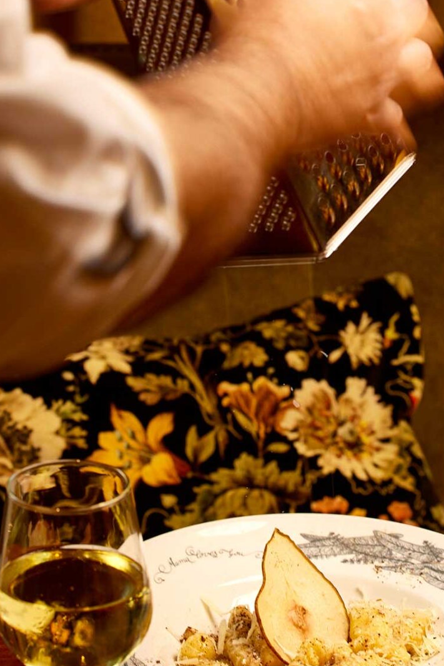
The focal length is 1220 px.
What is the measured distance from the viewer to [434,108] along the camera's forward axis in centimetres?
173

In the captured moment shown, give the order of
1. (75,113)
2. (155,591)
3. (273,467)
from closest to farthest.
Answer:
1. (75,113)
2. (155,591)
3. (273,467)

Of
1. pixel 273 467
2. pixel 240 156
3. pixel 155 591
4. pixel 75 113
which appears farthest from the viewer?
pixel 273 467

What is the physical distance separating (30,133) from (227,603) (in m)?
0.62

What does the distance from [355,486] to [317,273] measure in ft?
1.10

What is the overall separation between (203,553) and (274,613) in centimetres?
18

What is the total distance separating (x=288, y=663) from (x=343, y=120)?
0.42m

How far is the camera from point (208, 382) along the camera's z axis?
1.55 meters

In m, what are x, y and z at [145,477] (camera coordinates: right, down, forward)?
(-0.09, 0.18, 1.52)

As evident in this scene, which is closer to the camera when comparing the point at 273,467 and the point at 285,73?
the point at 285,73

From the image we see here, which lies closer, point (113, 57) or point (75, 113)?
point (75, 113)

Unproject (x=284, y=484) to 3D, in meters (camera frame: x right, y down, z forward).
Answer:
(0.08, 0.19, 1.57)

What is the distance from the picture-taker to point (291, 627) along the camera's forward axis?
98cm

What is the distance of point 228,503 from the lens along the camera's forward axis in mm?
1530

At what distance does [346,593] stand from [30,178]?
2.17ft

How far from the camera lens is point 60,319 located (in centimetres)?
63

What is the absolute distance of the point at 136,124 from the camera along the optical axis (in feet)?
1.98

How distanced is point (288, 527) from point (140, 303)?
566mm

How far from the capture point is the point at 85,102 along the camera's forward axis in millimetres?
576

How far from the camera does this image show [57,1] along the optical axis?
1.23m

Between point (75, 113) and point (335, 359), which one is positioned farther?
point (335, 359)

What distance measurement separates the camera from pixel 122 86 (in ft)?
2.02

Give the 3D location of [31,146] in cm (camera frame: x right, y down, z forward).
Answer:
(-9, -9, 57)
